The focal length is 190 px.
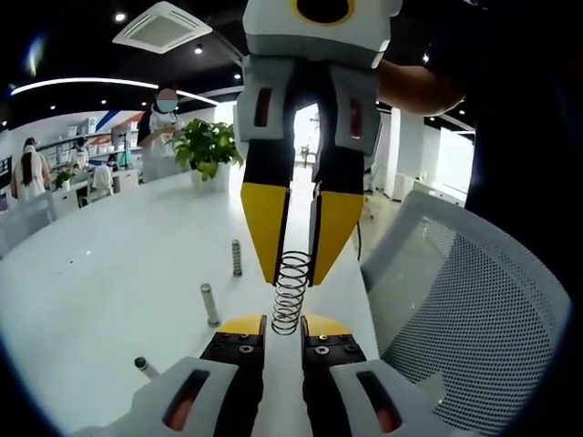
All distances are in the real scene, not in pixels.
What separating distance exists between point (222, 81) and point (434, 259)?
5417 millimetres

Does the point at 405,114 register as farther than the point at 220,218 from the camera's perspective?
Yes

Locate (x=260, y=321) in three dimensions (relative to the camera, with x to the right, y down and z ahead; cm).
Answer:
(-1.5, 5.4, 9.8)

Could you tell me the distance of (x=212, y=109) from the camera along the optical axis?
14.997 feet

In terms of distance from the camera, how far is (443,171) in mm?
3400

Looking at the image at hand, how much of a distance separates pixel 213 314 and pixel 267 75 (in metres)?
0.22

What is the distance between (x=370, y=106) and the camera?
0.09 m

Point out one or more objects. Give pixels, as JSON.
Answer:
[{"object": "spring", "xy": [291, 291]}]

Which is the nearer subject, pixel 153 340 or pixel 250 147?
pixel 250 147

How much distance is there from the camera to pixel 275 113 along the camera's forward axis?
85 mm

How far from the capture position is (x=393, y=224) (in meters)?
0.29

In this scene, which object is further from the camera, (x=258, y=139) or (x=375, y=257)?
(x=375, y=257)

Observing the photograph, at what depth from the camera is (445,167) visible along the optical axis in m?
3.30

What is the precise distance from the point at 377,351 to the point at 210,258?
29.3 centimetres

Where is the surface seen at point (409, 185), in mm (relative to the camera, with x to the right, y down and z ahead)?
(2765, -902, 3677)

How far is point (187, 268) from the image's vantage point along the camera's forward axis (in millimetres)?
283

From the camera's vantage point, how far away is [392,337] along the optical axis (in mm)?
191

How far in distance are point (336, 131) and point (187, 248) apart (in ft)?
1.15
